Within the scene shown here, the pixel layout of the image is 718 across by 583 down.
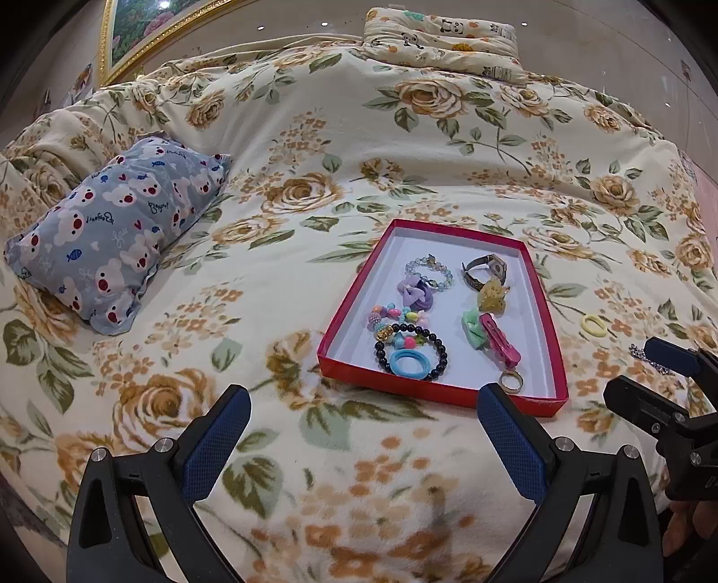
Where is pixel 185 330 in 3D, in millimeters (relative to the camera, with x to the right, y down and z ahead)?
(-242, 32, 319)

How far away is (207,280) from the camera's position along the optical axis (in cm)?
40.1

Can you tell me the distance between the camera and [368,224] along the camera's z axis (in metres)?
0.50

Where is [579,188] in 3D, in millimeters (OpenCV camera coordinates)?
(573, -314, 516)

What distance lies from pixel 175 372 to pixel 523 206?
2.293ft

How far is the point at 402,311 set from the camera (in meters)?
0.28

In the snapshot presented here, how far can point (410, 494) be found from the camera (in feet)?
0.46

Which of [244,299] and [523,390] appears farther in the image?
[244,299]

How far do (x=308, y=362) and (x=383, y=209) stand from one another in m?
0.40

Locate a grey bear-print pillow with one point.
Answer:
(112, 229)

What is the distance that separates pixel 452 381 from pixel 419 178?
521mm

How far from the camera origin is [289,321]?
0.999 feet

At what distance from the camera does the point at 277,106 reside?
1.733ft

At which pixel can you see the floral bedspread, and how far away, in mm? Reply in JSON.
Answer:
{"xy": [314, 148], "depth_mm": 561}

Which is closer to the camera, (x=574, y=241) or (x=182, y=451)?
(x=182, y=451)

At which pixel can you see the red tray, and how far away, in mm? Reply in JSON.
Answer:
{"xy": [545, 310], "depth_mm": 251}

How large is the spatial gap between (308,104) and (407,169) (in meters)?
0.29

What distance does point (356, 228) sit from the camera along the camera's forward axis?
0.49m

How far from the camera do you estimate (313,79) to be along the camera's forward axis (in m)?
0.49

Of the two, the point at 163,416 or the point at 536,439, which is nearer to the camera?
the point at 536,439
